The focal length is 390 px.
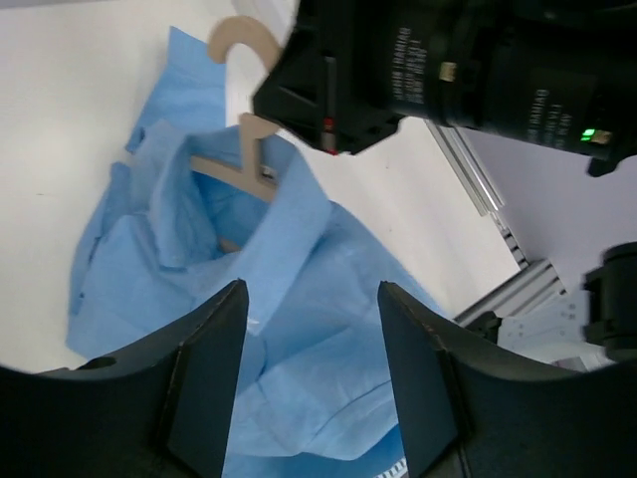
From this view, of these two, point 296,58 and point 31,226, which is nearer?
point 296,58

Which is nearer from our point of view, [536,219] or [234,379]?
[234,379]

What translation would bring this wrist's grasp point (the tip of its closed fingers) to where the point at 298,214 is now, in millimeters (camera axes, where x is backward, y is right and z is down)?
(-122, -13, -39)

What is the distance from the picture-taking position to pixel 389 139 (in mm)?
740

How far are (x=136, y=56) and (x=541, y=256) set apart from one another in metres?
0.844

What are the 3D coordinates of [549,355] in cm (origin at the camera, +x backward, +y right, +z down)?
(-41.8, 25.0, 12.2)

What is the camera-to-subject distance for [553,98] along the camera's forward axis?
0.130 m

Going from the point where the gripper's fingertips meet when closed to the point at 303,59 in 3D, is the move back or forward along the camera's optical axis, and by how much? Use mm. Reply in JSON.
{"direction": "forward", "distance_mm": 57}

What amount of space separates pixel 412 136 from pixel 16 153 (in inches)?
25.25

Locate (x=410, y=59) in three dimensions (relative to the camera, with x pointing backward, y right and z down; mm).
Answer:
(-157, 37, -75)

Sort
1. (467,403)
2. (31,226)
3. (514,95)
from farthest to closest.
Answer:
(31,226), (514,95), (467,403)

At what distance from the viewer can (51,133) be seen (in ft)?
1.698

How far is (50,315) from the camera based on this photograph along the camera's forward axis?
0.460 meters

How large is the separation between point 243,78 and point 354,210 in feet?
0.966

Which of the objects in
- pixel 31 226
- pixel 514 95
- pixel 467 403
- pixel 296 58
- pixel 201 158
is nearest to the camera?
pixel 467 403

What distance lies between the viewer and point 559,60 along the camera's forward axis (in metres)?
0.123

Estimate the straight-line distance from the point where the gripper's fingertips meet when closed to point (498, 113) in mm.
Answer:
99

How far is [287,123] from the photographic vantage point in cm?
23.4

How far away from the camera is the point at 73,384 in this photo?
4.4 cm

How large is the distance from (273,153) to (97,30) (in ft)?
1.614

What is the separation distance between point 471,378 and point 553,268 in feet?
2.856

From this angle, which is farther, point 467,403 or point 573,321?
point 573,321

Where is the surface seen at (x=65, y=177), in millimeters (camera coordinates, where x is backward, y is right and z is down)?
(-508, -337, -86)

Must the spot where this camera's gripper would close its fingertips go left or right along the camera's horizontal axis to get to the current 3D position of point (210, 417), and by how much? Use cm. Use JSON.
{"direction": "left", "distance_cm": 2.6}

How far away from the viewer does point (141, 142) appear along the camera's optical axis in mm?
524

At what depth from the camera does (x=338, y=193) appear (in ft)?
2.173

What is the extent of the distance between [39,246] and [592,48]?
0.565m
